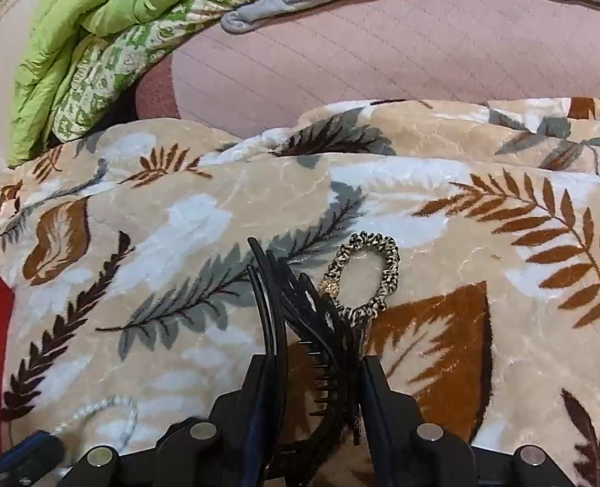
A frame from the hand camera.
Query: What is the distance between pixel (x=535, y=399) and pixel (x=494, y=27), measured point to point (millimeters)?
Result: Approximately 396 mm.
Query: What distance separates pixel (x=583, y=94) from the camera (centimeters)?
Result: Approximately 30.0 cm.
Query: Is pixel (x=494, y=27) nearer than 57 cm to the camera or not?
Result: Yep.
